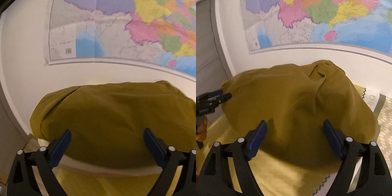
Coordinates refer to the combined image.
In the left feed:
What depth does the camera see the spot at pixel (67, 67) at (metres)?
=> approx. 0.339 m
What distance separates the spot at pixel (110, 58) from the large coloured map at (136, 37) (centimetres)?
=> approx. 12.1 cm
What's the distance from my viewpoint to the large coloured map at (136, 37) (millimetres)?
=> approx. 242 mm
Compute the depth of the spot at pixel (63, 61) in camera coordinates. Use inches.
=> approx. 13.1 in
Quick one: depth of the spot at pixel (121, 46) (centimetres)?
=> approx. 26.9 cm
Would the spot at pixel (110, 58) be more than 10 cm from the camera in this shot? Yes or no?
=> yes
